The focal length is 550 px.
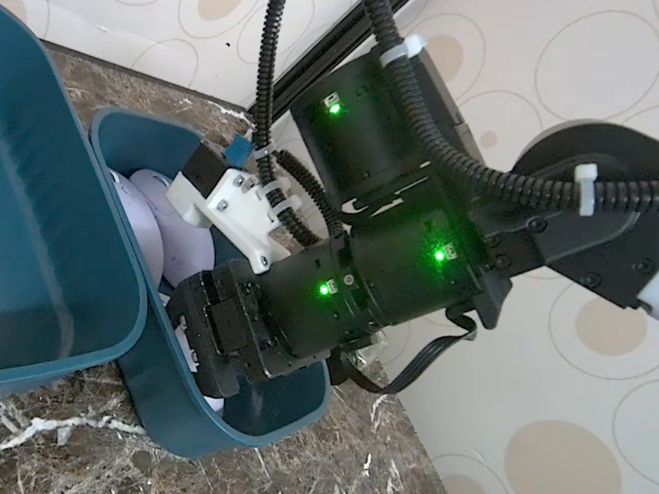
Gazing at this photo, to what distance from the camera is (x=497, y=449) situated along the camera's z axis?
0.717 m

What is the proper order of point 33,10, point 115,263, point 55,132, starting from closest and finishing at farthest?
point 115,263 → point 55,132 → point 33,10

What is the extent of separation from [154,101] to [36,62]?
22.8cm

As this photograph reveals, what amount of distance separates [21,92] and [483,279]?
305 millimetres

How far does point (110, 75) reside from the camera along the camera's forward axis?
0.520m

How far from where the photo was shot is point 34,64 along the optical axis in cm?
34.1

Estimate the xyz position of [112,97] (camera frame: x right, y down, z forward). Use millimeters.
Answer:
(-205, -135, 501)

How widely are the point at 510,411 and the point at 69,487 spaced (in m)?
0.552

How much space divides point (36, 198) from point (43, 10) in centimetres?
23.5

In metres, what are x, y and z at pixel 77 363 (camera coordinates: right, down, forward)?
(-0.118, 0.052, 0.240)

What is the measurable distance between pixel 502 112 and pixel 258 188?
0.451 m

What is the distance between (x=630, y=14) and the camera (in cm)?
67.5

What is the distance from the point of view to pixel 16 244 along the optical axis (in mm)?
317

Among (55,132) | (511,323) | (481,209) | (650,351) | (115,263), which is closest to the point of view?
(481,209)

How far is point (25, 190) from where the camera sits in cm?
34.1

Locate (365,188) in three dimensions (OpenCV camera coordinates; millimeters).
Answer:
(14, -26, 286)

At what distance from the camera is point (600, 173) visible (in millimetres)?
258

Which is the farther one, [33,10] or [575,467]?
[575,467]

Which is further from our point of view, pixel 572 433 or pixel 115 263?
pixel 572 433

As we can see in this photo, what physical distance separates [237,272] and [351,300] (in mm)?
62

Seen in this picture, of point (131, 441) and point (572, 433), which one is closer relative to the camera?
point (131, 441)

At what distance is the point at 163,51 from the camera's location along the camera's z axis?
0.622 metres

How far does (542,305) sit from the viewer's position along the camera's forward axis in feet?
2.298
